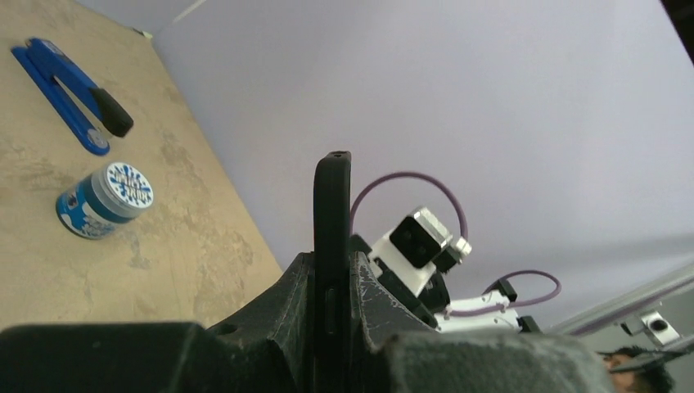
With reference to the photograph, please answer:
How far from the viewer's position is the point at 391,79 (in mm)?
750

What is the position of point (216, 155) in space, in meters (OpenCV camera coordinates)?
(-0.303, -0.098, 0.782)

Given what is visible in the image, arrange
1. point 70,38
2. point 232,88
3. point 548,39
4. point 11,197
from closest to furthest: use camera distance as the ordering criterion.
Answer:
point 11,197 → point 70,38 → point 548,39 → point 232,88

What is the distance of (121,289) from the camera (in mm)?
391

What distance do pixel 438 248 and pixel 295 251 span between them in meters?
0.564

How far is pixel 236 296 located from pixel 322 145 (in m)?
0.367

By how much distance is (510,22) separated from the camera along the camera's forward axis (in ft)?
2.334

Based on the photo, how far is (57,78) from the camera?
17.27 inches

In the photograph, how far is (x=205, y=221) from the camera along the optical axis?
612mm

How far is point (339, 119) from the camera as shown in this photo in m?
0.772

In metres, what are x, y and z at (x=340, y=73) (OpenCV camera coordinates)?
(-0.025, -0.274, 0.761)

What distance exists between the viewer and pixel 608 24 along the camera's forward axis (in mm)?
691

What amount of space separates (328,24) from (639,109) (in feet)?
2.168

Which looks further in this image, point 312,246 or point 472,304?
point 312,246

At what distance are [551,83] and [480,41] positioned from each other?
167mm

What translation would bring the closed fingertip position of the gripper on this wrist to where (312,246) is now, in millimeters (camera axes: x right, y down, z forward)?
(-84, 81, 659)

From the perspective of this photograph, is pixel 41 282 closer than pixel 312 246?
Yes

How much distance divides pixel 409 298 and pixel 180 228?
15.67 inches

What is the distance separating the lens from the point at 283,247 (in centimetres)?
81.5

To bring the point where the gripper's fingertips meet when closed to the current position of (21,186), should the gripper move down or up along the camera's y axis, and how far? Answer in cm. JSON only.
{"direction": "up", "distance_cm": 3.9}

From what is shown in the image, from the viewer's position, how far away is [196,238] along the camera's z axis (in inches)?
22.14

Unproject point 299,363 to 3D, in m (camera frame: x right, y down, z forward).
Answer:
(-0.013, 0.039, 0.084)

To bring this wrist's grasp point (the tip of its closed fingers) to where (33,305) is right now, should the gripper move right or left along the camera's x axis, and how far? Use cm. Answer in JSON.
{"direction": "left", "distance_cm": 27.1}

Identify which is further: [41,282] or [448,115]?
[448,115]

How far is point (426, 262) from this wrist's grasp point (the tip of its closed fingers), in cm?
17.3

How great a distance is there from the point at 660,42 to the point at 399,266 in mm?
768

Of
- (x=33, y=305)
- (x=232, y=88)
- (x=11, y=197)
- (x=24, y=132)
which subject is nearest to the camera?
(x=33, y=305)
